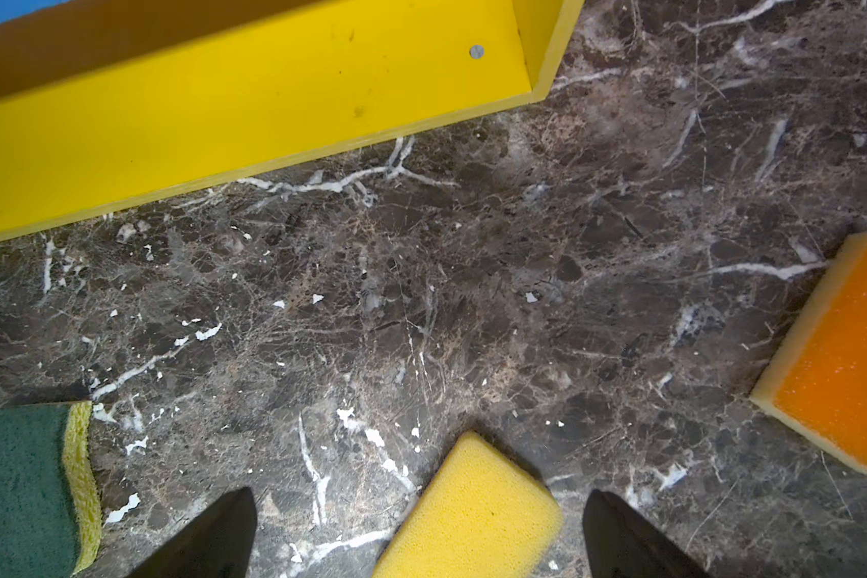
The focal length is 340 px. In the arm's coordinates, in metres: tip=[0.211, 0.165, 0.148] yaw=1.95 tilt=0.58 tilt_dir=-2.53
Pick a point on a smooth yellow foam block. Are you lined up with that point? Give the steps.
Smooth yellow foam block: pixel (473, 538)
Where the gripper would land: (444, 413)
Error right in the image: about 0.017 m
Error up in the image: about -0.062 m
Image right, in the arm's axes = (cos(yaw), sin(yaw)) = (cos(1.95), sin(1.95)) = (-0.370, 0.929)
Image up, in the arm's axes = (-sin(yaw), cos(yaw)) = (-0.929, -0.370)
Move = error right * image right + error up * image up = 0.017 * (-0.370, 0.929) + (-0.062) * (-0.929, -0.370) = (0.051, 0.039) m
Goal = tip + move = (0.211, 0.165) + (0.051, 0.039) = (0.262, 0.204) m
Length of the move = sqrt(0.051^2 + 0.039^2) = 0.064 m
Lined up (within 0.02 m)? 0.064 >= 0.02, so no
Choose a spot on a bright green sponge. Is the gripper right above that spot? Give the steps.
Bright green sponge: pixel (32, 470)
Where the gripper would land: (444, 413)
Error right in the image: about -0.283 m
Error up in the image: about -0.036 m
Image right, in the arm's axes = (cos(yaw), sin(yaw)) = (cos(1.95), sin(1.95)) = (-0.370, 0.929)
Image up, in the arm's axes = (-sin(yaw), cos(yaw)) = (-0.929, -0.370)
Move = error right * image right + error up * image up = -0.283 * (-0.370, 0.929) + (-0.036) * (-0.929, -0.370) = (0.138, -0.250) m
Goal = tip + move = (0.211, 0.165) + (0.138, -0.250) = (0.349, -0.085) m
Length of the move = sqrt(0.138^2 + (-0.250)^2) = 0.286 m
Lined up (within 0.02 m)? 0.286 >= 0.02, so no
